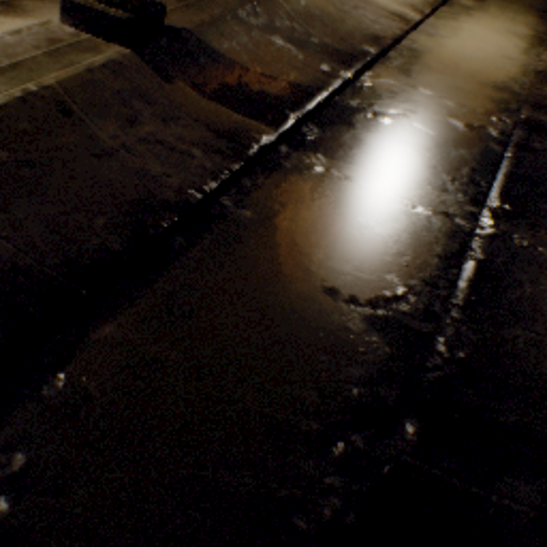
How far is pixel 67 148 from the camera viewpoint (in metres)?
4.28

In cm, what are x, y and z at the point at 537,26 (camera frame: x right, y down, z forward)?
(417, -399, 1078)

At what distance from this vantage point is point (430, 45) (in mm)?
8708

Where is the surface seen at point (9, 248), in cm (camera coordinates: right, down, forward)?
(-141, -15, 356)

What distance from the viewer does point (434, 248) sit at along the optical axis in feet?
15.8

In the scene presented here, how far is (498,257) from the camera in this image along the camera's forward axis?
15.3 feet

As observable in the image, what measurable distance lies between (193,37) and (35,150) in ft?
7.77

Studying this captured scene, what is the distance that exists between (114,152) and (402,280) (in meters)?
2.08

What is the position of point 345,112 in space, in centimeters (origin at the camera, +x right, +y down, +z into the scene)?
(66, -156, 639)

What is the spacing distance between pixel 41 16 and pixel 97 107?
7.25ft

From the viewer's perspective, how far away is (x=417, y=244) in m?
4.81

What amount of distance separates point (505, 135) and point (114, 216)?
4373mm

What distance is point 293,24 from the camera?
732cm

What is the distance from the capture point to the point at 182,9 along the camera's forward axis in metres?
6.31

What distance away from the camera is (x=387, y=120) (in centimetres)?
645

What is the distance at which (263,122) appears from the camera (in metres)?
5.51
